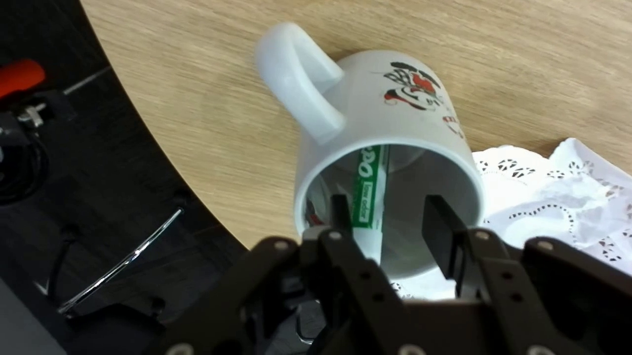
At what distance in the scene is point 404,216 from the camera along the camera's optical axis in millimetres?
216

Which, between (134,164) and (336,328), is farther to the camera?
(134,164)

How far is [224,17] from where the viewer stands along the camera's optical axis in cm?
21.2

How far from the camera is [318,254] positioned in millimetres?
123

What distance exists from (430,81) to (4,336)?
1.142 ft

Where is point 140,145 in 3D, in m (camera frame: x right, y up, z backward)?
(-0.576, 0.108, -1.175)

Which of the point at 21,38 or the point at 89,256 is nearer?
the point at 21,38

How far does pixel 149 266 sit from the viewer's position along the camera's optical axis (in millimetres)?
1532

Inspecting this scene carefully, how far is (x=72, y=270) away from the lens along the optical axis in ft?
5.223

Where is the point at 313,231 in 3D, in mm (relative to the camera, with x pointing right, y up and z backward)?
(-2, -21, -144)

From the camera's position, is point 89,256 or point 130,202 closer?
point 130,202

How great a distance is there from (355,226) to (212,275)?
1.490 meters

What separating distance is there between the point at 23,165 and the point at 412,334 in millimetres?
451

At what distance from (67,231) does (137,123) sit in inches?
25.23

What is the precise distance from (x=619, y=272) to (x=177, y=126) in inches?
9.87

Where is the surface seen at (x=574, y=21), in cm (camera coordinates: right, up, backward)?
(14.2, 8.7, -20.1)

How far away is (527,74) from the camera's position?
0.720 feet

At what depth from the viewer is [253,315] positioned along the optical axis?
96 millimetres

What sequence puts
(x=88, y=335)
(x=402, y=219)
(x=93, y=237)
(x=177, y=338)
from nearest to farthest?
(x=177, y=338)
(x=402, y=219)
(x=88, y=335)
(x=93, y=237)

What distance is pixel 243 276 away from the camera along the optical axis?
102mm

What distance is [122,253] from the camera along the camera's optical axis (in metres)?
1.502

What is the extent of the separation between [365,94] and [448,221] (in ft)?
0.216

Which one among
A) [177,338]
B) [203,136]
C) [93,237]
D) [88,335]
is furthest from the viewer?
[93,237]
